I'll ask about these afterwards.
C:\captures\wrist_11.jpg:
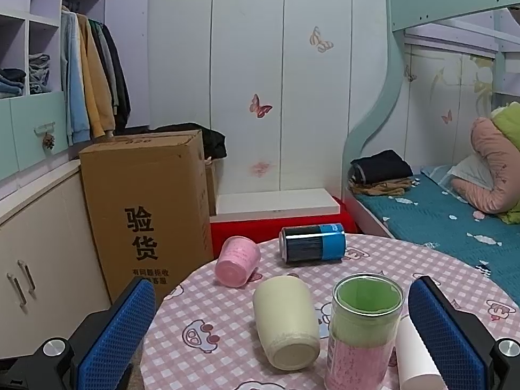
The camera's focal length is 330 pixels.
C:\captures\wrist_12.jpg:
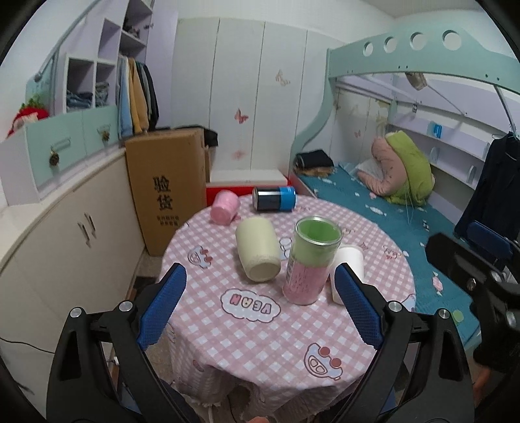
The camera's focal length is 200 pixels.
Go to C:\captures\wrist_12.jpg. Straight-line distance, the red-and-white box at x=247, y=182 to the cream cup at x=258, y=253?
Close to 129.9 centimetres.
